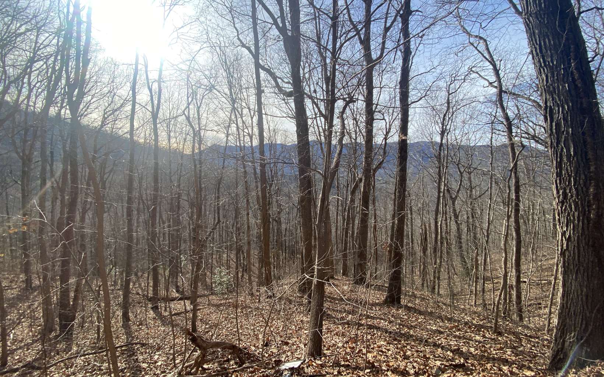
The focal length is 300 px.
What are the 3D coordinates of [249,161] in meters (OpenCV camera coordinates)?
(-0.92, -0.47, 5.27)

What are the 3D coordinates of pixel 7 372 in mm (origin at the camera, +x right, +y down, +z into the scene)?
(-6223, 3899, 6348)

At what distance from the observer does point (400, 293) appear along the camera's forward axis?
8102 mm

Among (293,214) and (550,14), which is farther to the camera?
(293,214)

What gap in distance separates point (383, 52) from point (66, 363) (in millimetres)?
9624

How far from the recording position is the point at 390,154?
38.3ft

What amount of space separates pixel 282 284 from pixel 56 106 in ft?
33.6

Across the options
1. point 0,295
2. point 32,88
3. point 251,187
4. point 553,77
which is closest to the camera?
point 553,77

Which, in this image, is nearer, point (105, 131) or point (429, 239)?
point (105, 131)

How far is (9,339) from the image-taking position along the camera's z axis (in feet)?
26.5

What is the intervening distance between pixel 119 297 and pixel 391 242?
10.6m

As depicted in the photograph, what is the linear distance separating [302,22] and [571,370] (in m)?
6.33

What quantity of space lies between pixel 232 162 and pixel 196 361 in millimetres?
4247

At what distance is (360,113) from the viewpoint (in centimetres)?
784

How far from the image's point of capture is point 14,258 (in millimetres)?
17297

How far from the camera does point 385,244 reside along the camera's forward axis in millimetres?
7902

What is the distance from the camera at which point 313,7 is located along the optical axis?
4.86 meters

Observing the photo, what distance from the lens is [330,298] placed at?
895 centimetres

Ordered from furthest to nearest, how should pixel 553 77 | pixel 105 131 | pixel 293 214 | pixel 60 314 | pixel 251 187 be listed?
pixel 293 214 → pixel 251 187 → pixel 105 131 → pixel 60 314 → pixel 553 77

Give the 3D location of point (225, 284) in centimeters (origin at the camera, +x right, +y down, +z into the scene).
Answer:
(-305, 384, 1205)

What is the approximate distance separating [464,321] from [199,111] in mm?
13056

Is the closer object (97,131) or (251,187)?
(97,131)

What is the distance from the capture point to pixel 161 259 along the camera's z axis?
7883 mm
